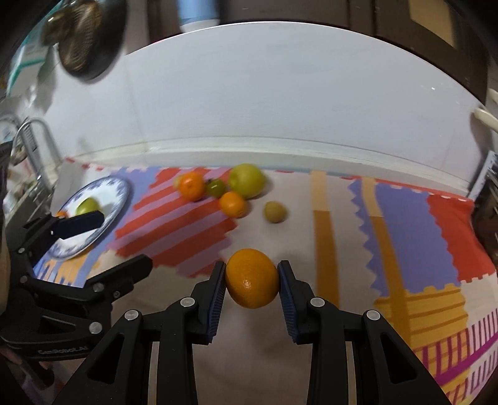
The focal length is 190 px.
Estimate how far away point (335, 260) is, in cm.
19.3
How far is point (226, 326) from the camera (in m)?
0.15
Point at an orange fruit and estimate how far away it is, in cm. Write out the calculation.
Position in the image: (232, 204)
Edges: (222, 195), (243, 215)
Apparent size = √((243 - 222)² + (215 - 195)²) = 29 px
Actual size ≈ 3.7 cm
Distance from the camera = focal length × actual size / apparent size = 190 × 3.7 / 29 = 24.2 cm
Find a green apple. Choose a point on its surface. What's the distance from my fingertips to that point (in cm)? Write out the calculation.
Where the fingertips would meet: at (253, 267), depth ≈ 12.9 cm
Green apple: at (246, 179), depth ≈ 24.1 cm
Ahead = object depth - fingertip depth = 24.1 - 12.9 = 11.2 cm
Right of the fingertips ≈ -0.8 cm
Down from the fingertips ≈ -8.1 cm
Straight-line distance = √(ahead² + right² + down²) = √(11.2² + (-0.8)² + (-8.1)²) = 13.8 cm
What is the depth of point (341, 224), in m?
0.23
